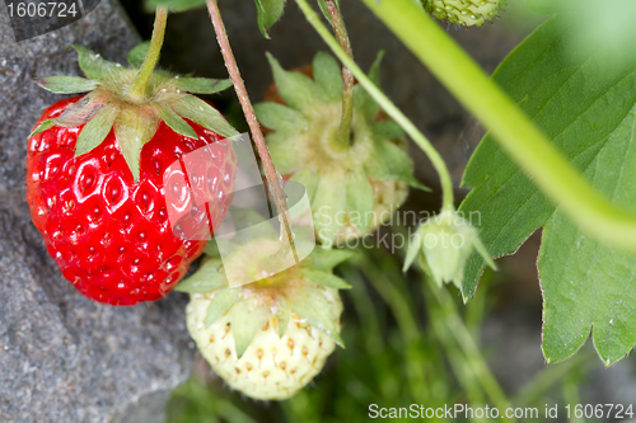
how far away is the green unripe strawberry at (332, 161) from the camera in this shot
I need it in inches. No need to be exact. I'd say 5 in.
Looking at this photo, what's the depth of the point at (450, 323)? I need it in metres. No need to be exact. Somewhere near 0.20 m.
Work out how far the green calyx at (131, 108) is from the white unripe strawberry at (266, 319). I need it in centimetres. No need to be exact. 4 cm or so.
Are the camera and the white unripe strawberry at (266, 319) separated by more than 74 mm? Yes.
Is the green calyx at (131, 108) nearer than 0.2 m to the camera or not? Yes.
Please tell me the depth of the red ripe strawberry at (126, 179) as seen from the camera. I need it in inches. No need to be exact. Roughly 5 in.
